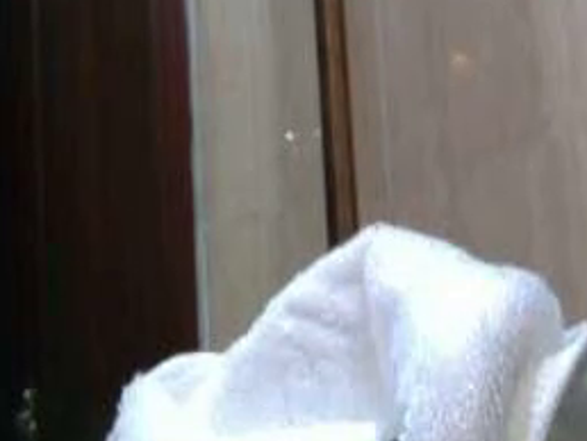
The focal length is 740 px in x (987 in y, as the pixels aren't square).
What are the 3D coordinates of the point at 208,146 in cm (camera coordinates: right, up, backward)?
(-11.9, 8.2, -113.5)

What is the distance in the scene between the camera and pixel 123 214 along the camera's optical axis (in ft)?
4.53

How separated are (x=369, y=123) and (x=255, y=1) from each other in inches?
10.29

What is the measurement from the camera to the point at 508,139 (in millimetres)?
813

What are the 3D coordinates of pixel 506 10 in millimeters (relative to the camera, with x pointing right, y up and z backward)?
(246, 183, -826)

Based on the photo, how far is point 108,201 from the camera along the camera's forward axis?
1.42 m

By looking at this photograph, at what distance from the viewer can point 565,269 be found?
756mm

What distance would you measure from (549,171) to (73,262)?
987mm

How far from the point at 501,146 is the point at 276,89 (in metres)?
0.36

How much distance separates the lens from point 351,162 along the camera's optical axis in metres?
0.82

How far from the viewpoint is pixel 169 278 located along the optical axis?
1.16m

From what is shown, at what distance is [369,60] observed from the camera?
3.104 ft

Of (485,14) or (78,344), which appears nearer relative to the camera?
(485,14)

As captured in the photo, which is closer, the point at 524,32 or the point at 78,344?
the point at 524,32

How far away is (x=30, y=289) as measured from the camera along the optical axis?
157.7 centimetres

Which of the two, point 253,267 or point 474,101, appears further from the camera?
point 253,267

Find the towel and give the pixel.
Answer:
(367,437)

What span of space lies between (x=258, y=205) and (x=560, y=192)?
0.45 m
